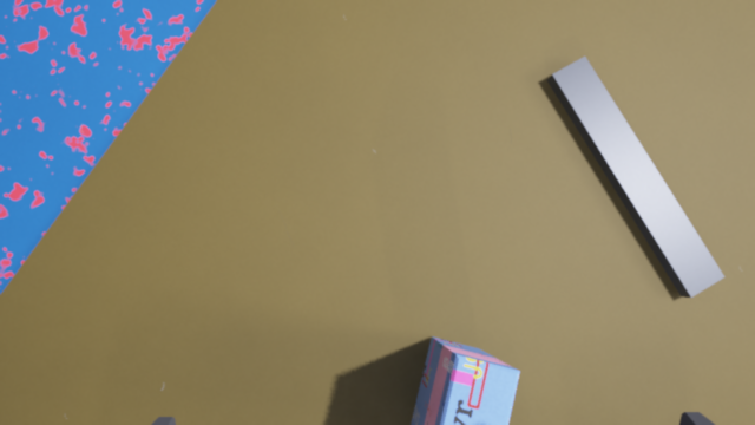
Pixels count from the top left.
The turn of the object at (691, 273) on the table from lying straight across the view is 60°.
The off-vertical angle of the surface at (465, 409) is 90°.
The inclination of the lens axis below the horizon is 83°.
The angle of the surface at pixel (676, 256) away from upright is 90°.
